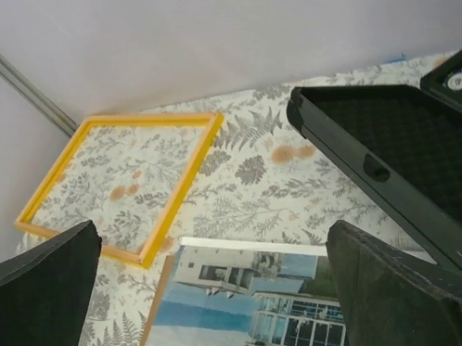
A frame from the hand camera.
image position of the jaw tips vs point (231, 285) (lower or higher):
Higher.
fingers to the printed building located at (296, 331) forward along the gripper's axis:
92 millimeters.
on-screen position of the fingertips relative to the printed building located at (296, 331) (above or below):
Above.
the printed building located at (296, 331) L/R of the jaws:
Right.
